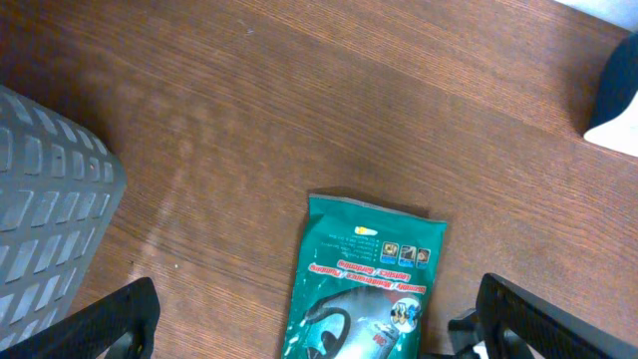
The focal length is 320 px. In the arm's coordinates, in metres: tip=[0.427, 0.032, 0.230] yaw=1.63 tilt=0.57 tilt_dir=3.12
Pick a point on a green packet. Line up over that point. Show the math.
Green packet: at (371, 245)
Going straight down, the gripper lands at: (307, 238)
Gap right in the picture ≈ 0.062 m
Gap up in the picture ≈ -0.007 m
Picture right, in the arm's axes = (cos(yaw), sin(yaw)) = (cos(1.63), sin(1.63)) = (-0.059, 0.998)
Picture up, in the arm's axes = (-sin(yaw), cos(yaw)) = (-0.998, -0.059)
Move = gap right · picture right + gap up · picture up = 0.062 · (-0.059, 0.998) + (-0.007) · (-0.998, -0.059) = (0.003, 0.062) m
Target = tip + move = (0.427, 0.032) + (0.003, 0.062) = (0.430, 0.094) m
Distance to move = √(0.003² + 0.062²) = 0.062 m
Lined up before the move (within 0.02 m)? 0.062 ≥ 0.02, so no
